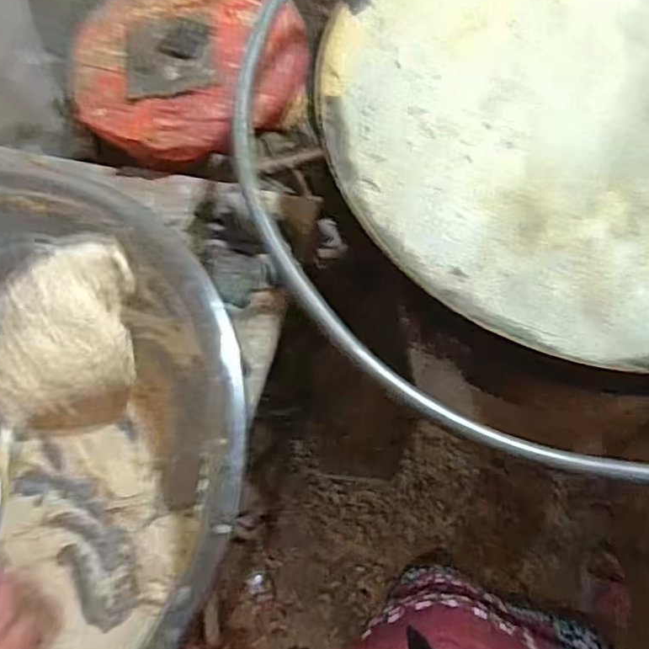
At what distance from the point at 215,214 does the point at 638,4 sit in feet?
1.88

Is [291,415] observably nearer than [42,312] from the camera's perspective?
No

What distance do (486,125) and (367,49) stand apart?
0.16 metres

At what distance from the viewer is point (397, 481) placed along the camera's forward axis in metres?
1.31

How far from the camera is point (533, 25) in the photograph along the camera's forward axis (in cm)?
58.9

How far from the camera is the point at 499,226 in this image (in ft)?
1.73

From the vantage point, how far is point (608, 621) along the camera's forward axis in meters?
1.11

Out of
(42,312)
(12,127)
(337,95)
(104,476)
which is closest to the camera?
(42,312)

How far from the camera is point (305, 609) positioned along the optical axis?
128.5 cm

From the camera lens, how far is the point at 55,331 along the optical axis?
1.447 ft

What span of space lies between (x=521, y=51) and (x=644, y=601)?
1.05m

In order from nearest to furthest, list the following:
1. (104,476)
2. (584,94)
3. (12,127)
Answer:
(584,94), (104,476), (12,127)

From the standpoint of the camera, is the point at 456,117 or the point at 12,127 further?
the point at 12,127

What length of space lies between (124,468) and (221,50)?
0.55 meters

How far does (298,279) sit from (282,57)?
43.1 centimetres

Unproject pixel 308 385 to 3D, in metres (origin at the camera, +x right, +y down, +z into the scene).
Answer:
(-0.016, 0.125, 1.353)

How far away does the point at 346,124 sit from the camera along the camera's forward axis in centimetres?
59.9

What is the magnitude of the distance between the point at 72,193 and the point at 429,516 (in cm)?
93.6

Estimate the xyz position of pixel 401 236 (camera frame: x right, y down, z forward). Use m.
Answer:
(0.075, -0.084, 0.546)

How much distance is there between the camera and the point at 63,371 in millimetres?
446

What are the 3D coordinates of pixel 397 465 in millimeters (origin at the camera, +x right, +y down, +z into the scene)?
(173, 297, 1314)

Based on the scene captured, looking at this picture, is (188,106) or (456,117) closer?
(456,117)

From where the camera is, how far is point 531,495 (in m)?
1.23
